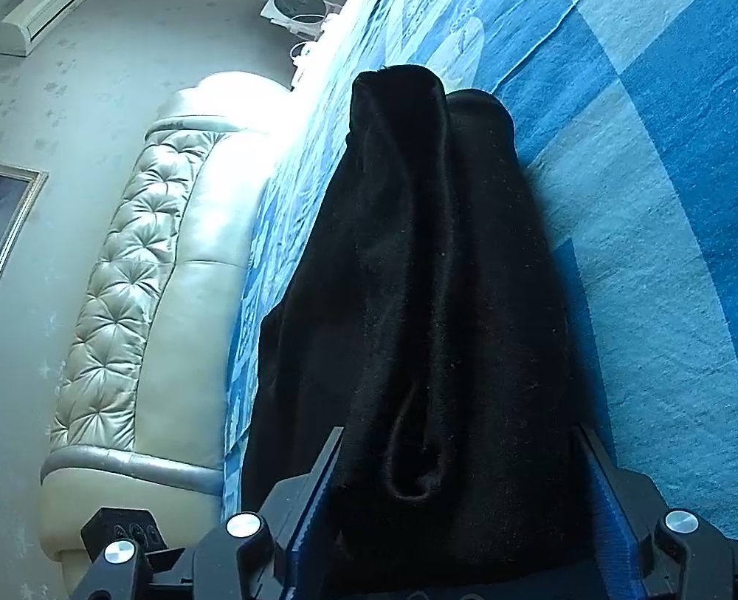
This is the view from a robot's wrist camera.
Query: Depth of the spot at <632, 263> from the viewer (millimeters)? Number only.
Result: 108
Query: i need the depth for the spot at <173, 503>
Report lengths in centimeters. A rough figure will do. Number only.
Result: 99
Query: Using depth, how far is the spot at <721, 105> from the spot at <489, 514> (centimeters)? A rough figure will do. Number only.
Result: 12
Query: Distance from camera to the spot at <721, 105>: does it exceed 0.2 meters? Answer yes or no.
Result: no
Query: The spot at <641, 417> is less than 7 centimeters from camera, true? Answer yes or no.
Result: no
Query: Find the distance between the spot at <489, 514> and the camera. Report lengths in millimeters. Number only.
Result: 91
